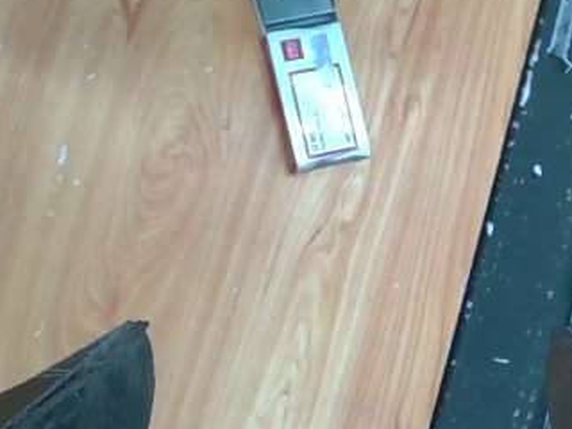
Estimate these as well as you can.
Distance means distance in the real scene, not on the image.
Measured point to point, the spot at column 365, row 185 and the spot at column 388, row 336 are 7.9 centimeters apart.
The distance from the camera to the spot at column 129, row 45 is 37.1 centimeters.
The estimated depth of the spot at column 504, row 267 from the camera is 41.0 centimeters.
